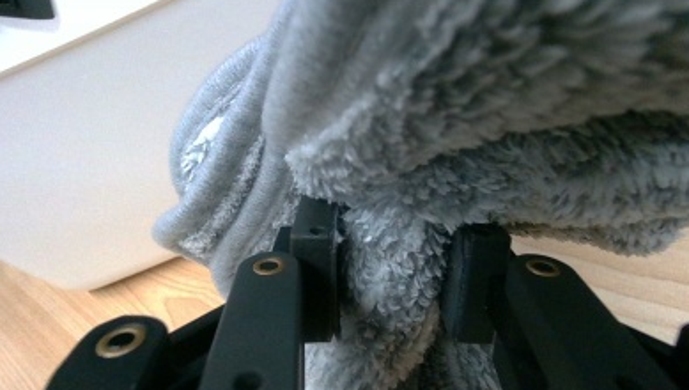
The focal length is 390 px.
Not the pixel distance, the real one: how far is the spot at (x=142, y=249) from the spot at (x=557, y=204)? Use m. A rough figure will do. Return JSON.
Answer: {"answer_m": 0.24}
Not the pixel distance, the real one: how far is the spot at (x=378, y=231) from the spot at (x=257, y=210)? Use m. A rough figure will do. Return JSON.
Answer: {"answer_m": 0.03}
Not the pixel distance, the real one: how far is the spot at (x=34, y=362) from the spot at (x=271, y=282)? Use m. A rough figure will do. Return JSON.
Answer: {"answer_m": 0.26}
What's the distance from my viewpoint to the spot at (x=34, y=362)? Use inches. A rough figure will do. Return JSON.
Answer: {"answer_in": 9}
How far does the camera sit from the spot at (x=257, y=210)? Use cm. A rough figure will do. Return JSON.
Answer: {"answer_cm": 10}
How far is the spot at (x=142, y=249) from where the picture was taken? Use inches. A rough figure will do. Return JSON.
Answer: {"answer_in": 9}
